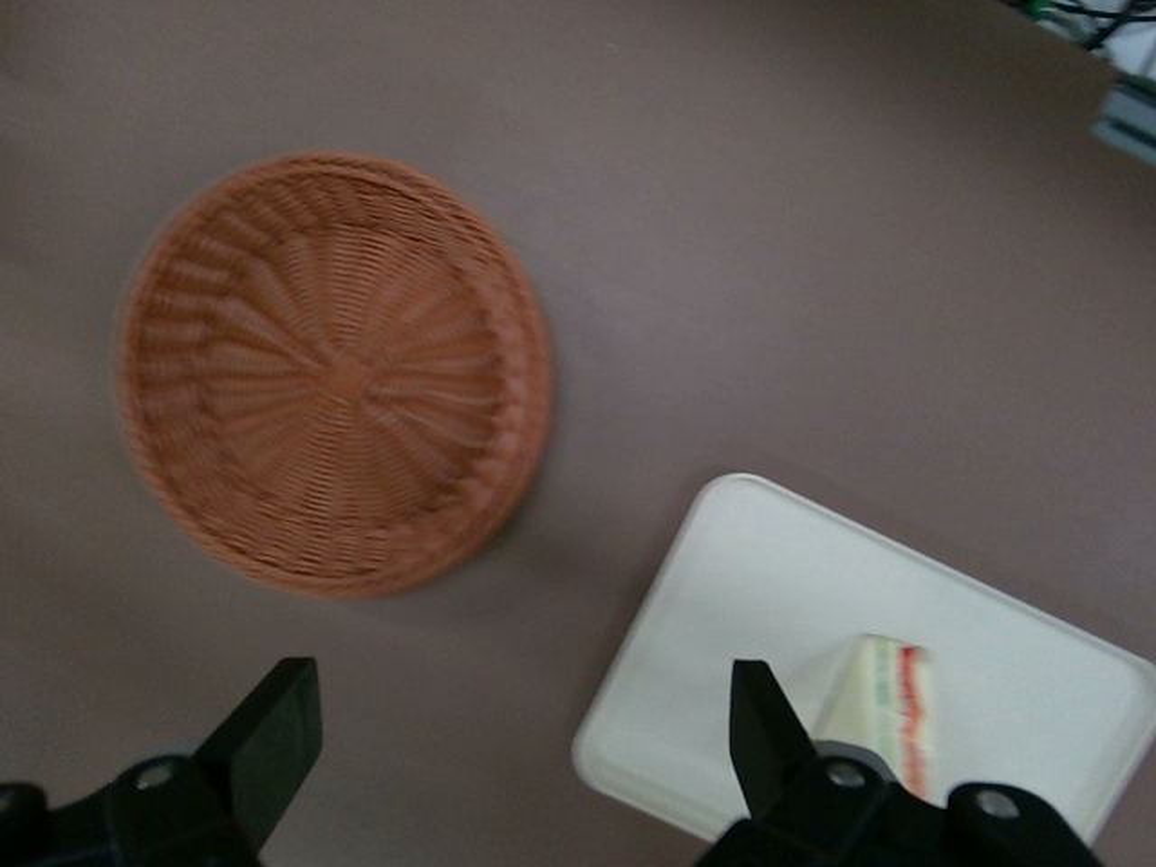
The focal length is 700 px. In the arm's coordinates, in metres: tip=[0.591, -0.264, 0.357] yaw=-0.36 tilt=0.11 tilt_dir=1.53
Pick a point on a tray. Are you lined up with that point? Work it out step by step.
Tray: pixel (757, 615)
Spot straight below the gripper: (581, 484)
Gap right in the picture ≈ 0.129 m
Gap up in the picture ≈ -0.097 m
Picture right, in the arm's axes = (cos(yaw), sin(yaw)) = (cos(-0.36), sin(-0.36)) = (0.936, -0.352)
Picture up, in the arm's axes = (-sin(yaw), cos(yaw)) = (0.352, 0.936)
Move = gap right · picture right + gap up · picture up = 0.129 · (0.936, -0.352) + (-0.097) · (0.352, 0.936) = (0.087, -0.136) m
New position = tip + move = (0.591, -0.264) + (0.087, -0.136) = (0.678, -0.400) m
Distance to move = √(0.087² + (-0.136)²) = 0.161 m
Lined up (within 0.02 m)? 0.161 ≥ 0.02, so no
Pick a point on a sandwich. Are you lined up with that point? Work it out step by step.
Sandwich: pixel (885, 696)
Spot straight below the gripper: (581, 484)
Gap right in the picture ≈ 0.224 m
Gap up in the picture ≈ -0.159 m
Picture right, in the arm's axes = (cos(yaw), sin(yaw)) = (cos(-0.36), sin(-0.36)) = (0.936, -0.352)
Picture up, in the arm's axes = (-sin(yaw), cos(yaw)) = (0.352, 0.936)
Move = gap right · picture right + gap up · picture up = 0.224 · (0.936, -0.352) + (-0.159) · (0.352, 0.936) = (0.154, -0.228) m
New position = tip + move = (0.591, -0.264) + (0.154, -0.228) = (0.745, -0.492) m
Distance to move = √(0.154² + (-0.228)²) = 0.275 m
Lined up (within 0.02 m)? 0.275 ≥ 0.02, so no
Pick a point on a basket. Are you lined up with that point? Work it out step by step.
Basket: pixel (336, 369)
Spot straight below the gripper: (581, 484)
Gap right in the picture ≈ -0.174 m
Gap up in the picture ≈ 0.086 m
Picture right, in the arm's axes = (cos(yaw), sin(yaw)) = (cos(-0.36), sin(-0.36)) = (0.936, -0.352)
Picture up, in the arm's axes = (-sin(yaw), cos(yaw)) = (0.352, 0.936)
Move = gap right · picture right + gap up · picture up = -0.174 · (0.936, -0.352) + 0.086 · (0.352, 0.936) = (-0.133, 0.142) m
New position = tip + move = (0.591, -0.264) + (-0.133, 0.142) = (0.458, -0.122) m
Distance to move = √((-0.133)² + 0.142²) = 0.195 m
Lined up (within 0.02 m)? 0.195 ≥ 0.02, so no
